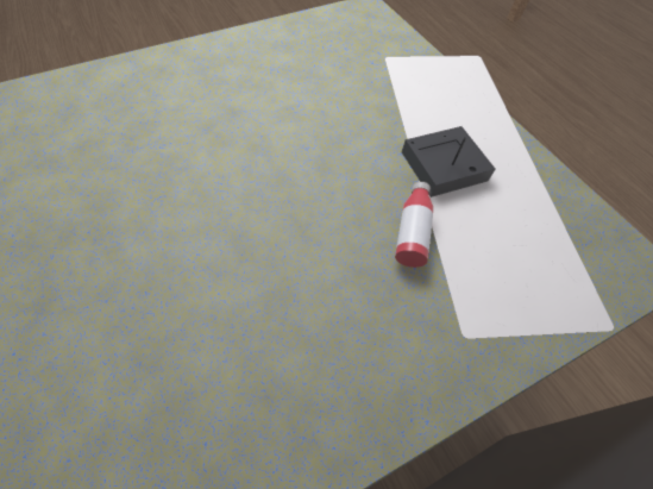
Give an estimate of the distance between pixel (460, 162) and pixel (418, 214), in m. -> 0.162
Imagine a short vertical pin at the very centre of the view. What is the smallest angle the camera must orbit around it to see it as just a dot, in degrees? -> 31
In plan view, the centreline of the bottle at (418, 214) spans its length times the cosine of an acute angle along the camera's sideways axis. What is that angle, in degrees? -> 76
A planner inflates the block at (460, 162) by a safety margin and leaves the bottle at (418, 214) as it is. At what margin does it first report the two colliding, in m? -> 0.008
